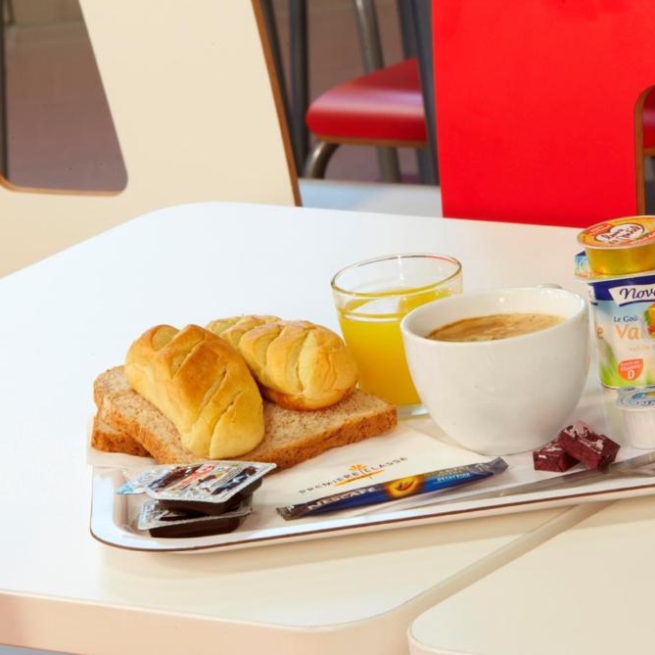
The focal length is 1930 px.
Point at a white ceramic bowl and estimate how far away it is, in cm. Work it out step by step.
Position in the image: (501, 369)
Edges: (410, 377), (587, 359)
Size in pixels = √((587 - 410)² + (377 - 359)²) = 178 px
True size ≈ 10.3 cm
Depth = focal length × true size / size in pixels = 1930 × 10.3 / 178 = 111.7 cm
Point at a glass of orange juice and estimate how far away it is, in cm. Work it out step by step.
Position in the image: (383, 315)
Edges: (373, 394), (402, 255)
Size in pixels = √((402 - 373)² + (394 - 255)²) = 142 px
True size ≈ 9.2 cm
Depth = focal length × true size / size in pixels = 1930 × 9.2 / 142 = 125.0 cm
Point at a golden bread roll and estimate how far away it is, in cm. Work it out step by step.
Position in the image: (293, 359)
Edges: (212, 321), (351, 389)
Size in pixels = √((351 - 212)² + (389 - 321)²) = 155 px
True size ≈ 9.7 cm
Depth = focal length × true size / size in pixels = 1930 × 9.7 / 155 = 120.8 cm
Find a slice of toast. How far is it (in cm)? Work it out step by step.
Position in the image: (277, 424)
Edges: (100, 418), (392, 428)
Size in pixels = √((392 - 100)² + (428 - 418)²) = 292 px
True size ≈ 17.9 cm
Depth = focal length × true size / size in pixels = 1930 × 17.9 / 292 = 118.3 cm
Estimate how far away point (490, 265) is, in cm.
151.8
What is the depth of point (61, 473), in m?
1.203
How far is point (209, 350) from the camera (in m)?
1.189
